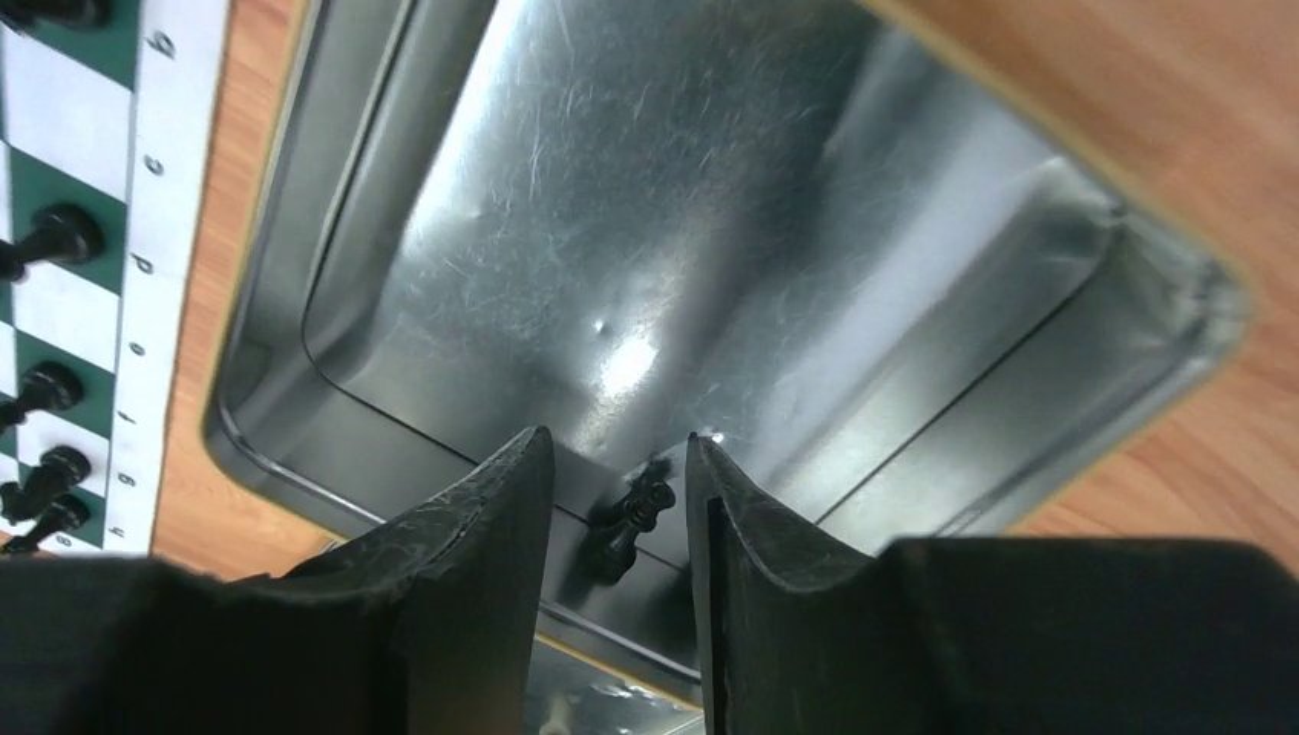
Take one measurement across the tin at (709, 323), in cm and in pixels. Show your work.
Actual span ≈ 22.4 cm
Edge pixels: (288, 118), (1052, 490)
Span in the image = √((1052 - 288)² + (490 - 118)²) = 850 px
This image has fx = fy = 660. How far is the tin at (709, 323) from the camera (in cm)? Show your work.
Depth = focal length × actual span / span in the image = 660 × 22.4 / 850 = 17.4 cm
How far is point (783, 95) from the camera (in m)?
0.163
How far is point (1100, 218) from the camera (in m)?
0.167
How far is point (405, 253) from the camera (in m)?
0.199
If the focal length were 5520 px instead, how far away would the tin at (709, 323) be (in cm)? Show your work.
Depth = focal length × actual span / span in the image = 5520 × 22.4 / 850 = 145.5 cm
